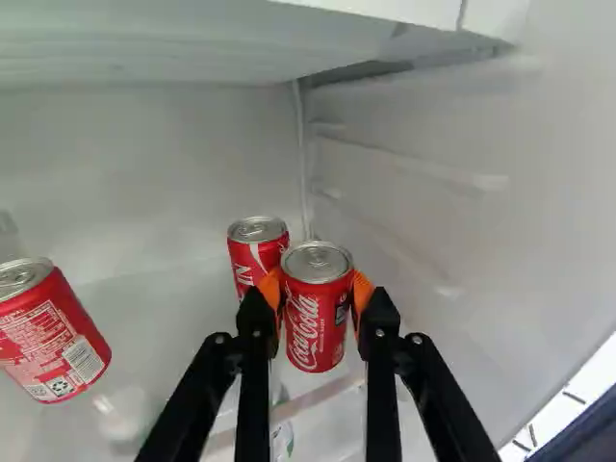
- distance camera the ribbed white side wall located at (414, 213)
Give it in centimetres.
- 20.0cm
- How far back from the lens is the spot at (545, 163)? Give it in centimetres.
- 11.5cm
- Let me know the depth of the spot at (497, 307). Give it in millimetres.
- 154mm
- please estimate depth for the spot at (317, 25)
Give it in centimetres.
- 8.9cm
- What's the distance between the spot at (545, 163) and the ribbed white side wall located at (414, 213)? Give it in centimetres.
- 9.2cm
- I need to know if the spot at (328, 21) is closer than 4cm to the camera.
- no
